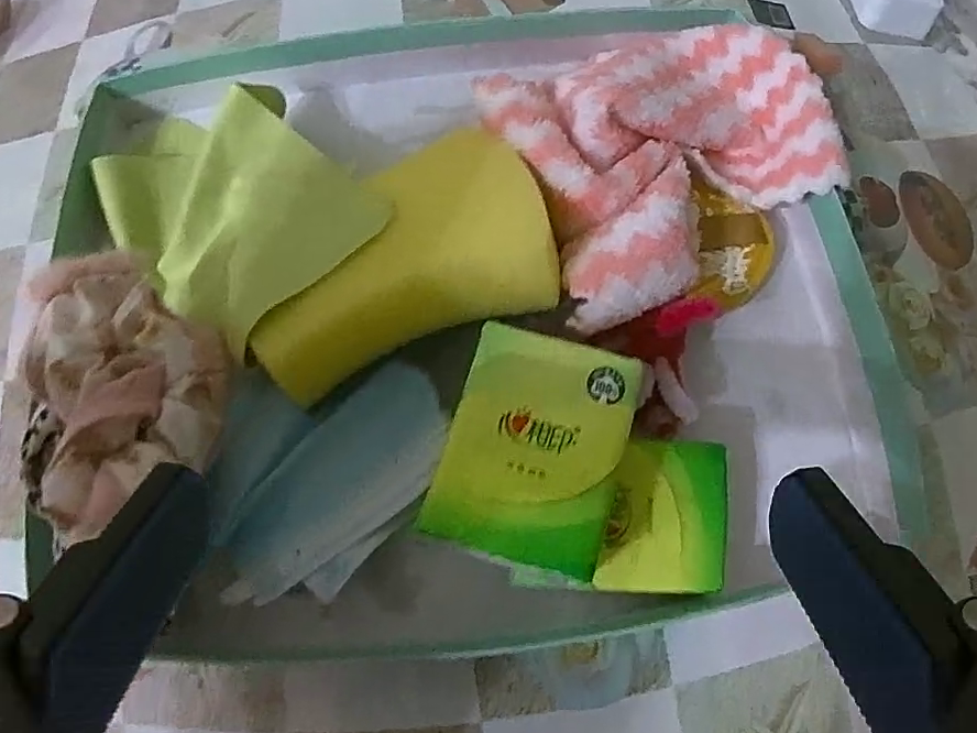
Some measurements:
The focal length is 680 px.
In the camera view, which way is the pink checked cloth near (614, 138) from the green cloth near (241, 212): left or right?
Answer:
right
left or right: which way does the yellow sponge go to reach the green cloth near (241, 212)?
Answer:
left
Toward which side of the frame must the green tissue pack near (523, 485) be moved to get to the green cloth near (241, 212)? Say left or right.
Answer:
left
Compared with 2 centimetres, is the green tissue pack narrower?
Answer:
no
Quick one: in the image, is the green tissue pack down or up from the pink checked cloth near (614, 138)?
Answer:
down
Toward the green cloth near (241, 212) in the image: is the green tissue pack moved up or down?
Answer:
up
